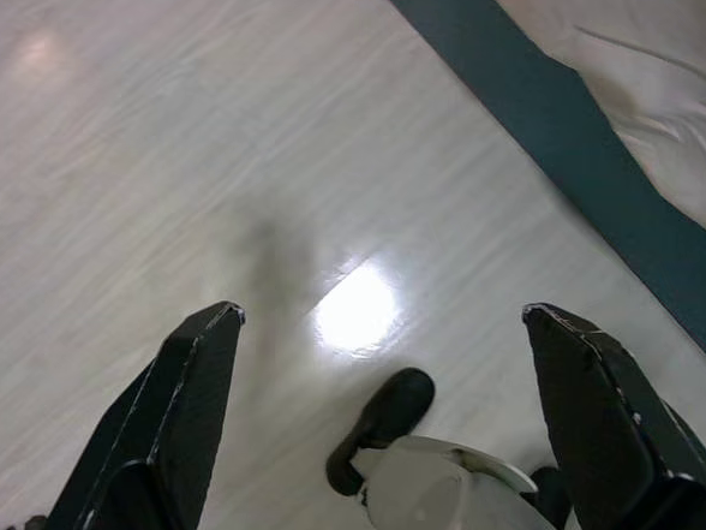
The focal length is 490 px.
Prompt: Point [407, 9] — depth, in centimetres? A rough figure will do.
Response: 70 centimetres

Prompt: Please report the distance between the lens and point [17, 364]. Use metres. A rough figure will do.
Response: 0.64 metres

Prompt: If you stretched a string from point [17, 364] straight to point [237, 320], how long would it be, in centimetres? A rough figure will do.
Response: 68 centimetres

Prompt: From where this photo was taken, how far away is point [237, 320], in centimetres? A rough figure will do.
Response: 11 centimetres

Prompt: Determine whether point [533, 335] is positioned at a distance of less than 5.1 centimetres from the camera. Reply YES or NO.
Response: NO

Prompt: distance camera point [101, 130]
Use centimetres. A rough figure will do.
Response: 67 centimetres

